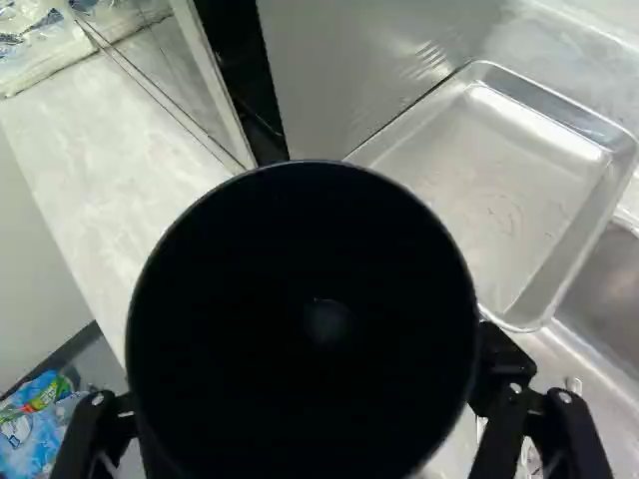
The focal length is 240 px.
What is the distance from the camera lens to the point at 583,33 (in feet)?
0.856

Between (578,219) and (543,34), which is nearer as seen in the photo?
(578,219)

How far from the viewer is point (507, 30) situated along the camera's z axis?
1.005 feet

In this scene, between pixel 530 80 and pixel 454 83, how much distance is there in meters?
0.110

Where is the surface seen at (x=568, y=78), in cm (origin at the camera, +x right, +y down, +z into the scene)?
(31.5, -22.9, 29.5)

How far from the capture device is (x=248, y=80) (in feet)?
0.407

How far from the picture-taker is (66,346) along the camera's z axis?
3.177 feet

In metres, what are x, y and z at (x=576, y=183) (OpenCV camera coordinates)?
(0.289, -0.081, 0.268)

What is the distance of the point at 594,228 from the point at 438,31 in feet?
0.787

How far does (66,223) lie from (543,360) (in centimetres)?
69.6

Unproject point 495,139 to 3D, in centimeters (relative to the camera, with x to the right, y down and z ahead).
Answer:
(21.6, -14.6, 30.2)

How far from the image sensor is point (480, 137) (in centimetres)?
30.4

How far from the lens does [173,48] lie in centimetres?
13.2

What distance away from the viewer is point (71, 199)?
273 millimetres

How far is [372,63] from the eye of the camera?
0.611ft

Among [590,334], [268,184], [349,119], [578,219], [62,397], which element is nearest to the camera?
[268,184]

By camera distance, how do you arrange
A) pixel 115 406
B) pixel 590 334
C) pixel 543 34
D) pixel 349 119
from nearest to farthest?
pixel 115 406, pixel 349 119, pixel 543 34, pixel 590 334

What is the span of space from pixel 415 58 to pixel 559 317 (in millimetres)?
436

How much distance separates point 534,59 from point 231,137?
417 mm

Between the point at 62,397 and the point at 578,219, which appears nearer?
the point at 578,219

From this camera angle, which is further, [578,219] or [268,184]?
[578,219]

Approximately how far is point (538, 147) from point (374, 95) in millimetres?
236

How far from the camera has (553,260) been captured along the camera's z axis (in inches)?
8.81
